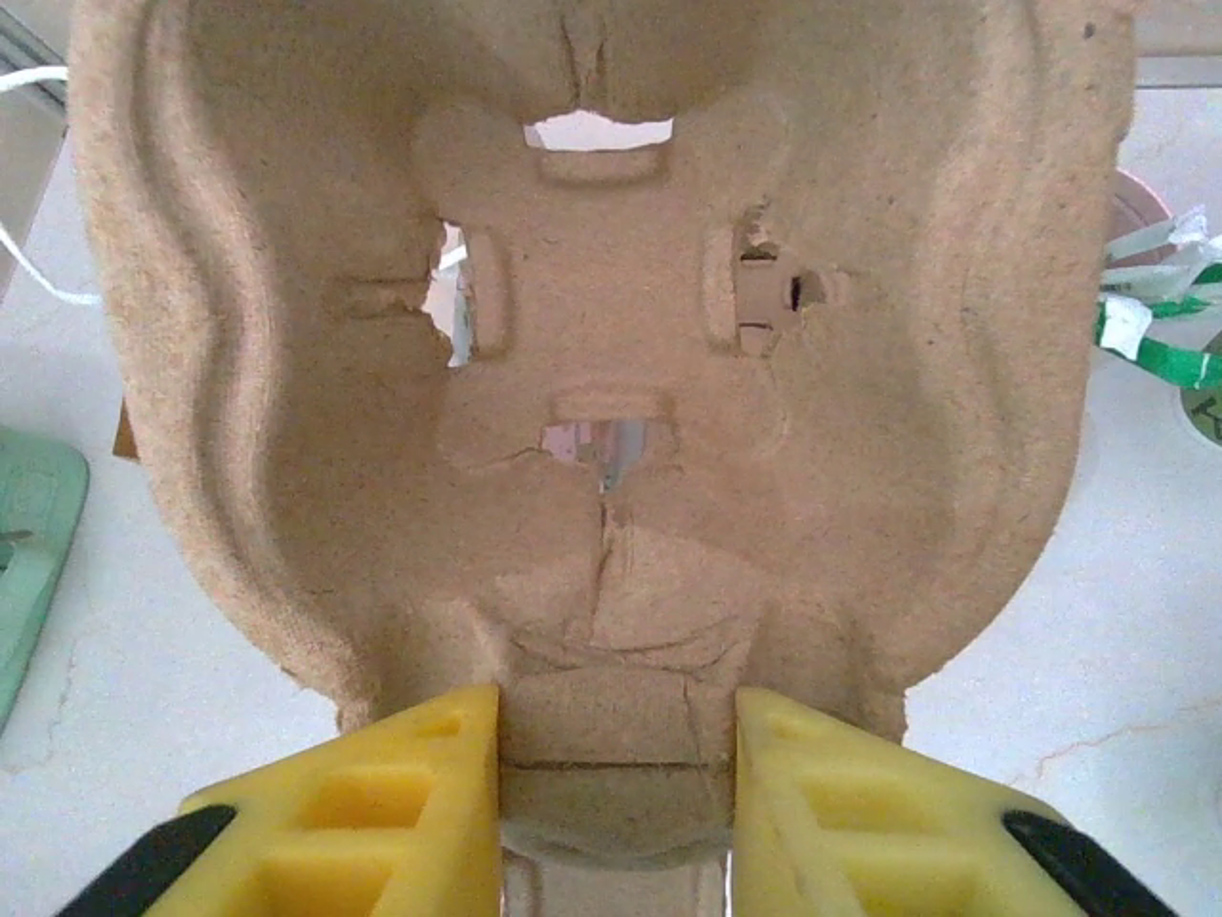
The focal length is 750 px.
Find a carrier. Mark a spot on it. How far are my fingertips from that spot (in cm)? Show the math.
Where the fingertips would meet: pixel (618, 727), depth ≈ 9.4 cm
Carrier: pixel (594, 344), depth ≈ 11.4 cm
Forward = object depth - fingertip depth = 11.4 - 9.4 = 2.0 cm
Right of the fingertips ≈ -0.3 cm
Down from the fingertips ≈ -5.1 cm
Total distance = sqrt(forward^2 + right^2 + down^2) = sqrt(2.0^2 + (-0.3)^2 + (-5.1)^2) = 5.5 cm
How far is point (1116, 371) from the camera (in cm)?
43.2
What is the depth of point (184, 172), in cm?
7.2
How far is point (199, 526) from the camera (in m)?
0.080
